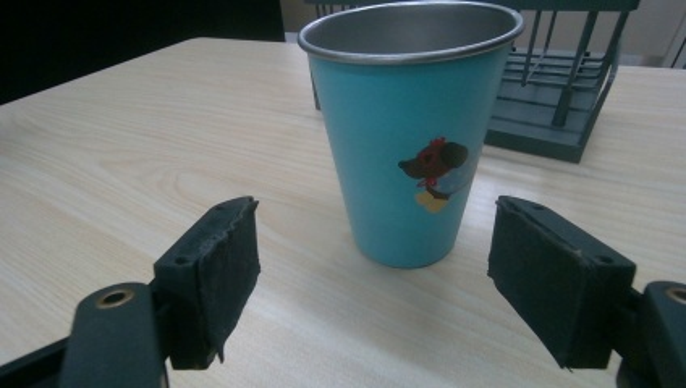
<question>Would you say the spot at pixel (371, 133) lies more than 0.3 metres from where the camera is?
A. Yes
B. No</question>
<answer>B.</answer>
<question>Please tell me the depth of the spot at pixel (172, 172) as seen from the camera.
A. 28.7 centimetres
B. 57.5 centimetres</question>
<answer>A.</answer>
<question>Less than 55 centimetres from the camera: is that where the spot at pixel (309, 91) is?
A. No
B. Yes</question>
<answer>B.</answer>
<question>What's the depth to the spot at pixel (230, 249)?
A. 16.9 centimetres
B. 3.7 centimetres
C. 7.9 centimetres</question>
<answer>C.</answer>
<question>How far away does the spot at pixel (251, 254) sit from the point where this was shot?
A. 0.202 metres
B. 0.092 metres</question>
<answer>B.</answer>
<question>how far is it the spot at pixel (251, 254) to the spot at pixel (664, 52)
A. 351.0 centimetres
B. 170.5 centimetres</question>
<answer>B.</answer>
